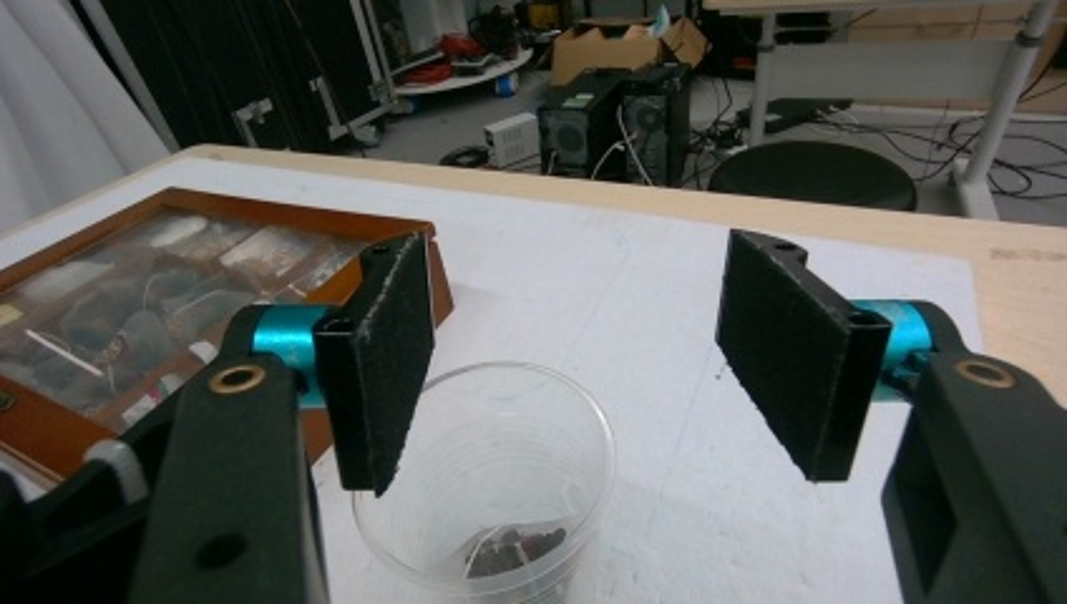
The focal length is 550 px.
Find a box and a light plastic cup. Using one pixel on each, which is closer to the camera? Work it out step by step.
Box: pixel (590, 44), depth ≈ 238.1 cm
Light plastic cup: pixel (509, 449), depth ≈ 18.2 cm
Compare the depths: 18.2 < 238.1
Closer to the camera: light plastic cup
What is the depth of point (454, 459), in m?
0.18
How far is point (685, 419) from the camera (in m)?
0.26
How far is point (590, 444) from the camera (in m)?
0.15
